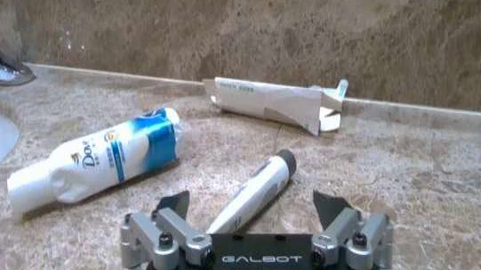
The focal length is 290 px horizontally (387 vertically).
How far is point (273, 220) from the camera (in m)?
0.23
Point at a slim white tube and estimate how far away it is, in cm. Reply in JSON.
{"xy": [257, 194], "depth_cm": 22.5}
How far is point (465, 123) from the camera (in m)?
0.34
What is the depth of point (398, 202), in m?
0.24
